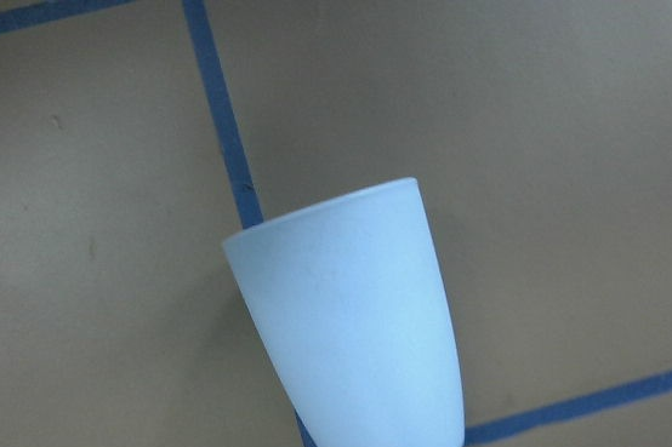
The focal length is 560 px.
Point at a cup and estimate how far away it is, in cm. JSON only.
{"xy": [339, 281], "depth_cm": 19.3}
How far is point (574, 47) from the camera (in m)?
0.267
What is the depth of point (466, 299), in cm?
26.0
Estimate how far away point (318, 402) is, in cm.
21.2
